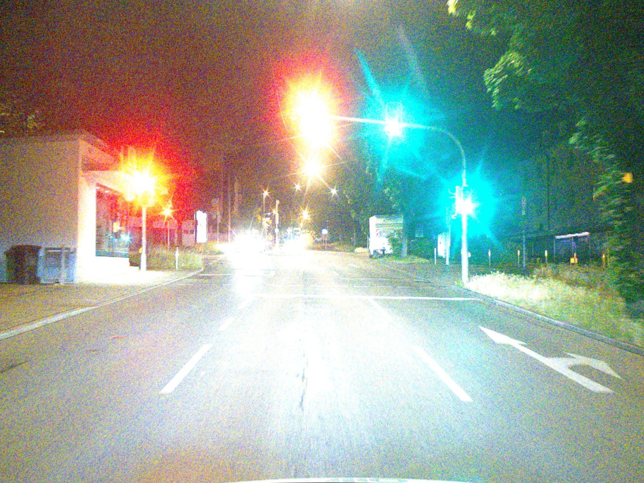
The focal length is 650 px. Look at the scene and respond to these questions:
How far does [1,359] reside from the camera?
7952 mm

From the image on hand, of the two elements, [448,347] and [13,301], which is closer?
[448,347]

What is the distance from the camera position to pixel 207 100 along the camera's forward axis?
3080 cm

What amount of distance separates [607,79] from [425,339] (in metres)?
5.45

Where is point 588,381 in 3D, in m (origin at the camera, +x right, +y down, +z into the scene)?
(2.91, 1.46, 7.10)

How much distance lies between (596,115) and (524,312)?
14.1 ft

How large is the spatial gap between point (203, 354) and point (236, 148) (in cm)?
2576

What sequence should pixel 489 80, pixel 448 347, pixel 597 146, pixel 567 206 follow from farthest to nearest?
pixel 567 206 > pixel 489 80 > pixel 597 146 > pixel 448 347

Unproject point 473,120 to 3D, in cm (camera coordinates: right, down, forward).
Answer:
(925, -699, 3950)

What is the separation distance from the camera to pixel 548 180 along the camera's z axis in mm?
49877

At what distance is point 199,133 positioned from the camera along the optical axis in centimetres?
2828

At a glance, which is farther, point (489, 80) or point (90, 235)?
point (90, 235)

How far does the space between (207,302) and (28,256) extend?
667cm

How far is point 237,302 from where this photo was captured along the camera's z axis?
15.1 meters

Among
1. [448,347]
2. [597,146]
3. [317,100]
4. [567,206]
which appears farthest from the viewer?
[567,206]

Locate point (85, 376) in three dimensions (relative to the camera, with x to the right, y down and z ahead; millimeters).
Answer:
(-2557, 1389, 7036)

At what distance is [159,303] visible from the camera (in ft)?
48.4

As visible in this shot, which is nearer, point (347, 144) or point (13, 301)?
point (13, 301)

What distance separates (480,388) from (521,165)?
174ft

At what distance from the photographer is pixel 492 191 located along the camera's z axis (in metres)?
70.9

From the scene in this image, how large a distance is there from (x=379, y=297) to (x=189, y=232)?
206ft

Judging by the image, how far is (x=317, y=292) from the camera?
17.8 metres

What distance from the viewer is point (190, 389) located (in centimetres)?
659
